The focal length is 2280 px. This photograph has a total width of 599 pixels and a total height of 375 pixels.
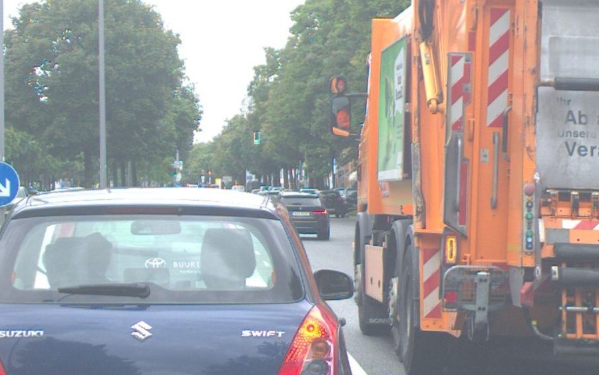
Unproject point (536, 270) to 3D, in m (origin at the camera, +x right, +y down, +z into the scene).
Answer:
(1.64, 0.57, 15.78)

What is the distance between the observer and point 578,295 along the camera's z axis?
15.8 metres

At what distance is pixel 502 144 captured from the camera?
15.8 m

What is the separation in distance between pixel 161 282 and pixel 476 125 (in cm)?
661

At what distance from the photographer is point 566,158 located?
593 inches

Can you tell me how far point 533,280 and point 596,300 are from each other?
716 millimetres

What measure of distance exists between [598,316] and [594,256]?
465 mm

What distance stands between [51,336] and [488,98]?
7.50m

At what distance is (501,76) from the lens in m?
15.8

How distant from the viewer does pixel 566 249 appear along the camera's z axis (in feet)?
49.1

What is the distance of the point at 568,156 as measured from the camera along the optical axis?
15244 millimetres

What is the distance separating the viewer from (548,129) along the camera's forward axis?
15.5 metres

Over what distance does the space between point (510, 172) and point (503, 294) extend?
0.85 metres

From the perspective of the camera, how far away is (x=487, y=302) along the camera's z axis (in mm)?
15786

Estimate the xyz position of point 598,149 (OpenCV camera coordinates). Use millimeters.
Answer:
(2040, -256, 15579)

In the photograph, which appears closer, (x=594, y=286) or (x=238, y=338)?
(x=238, y=338)

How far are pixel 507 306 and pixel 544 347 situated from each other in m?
2.00

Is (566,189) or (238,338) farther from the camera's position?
(566,189)

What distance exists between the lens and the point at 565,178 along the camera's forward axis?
15.1 meters

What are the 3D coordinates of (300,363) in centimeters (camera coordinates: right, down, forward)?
(0, 66, 867)
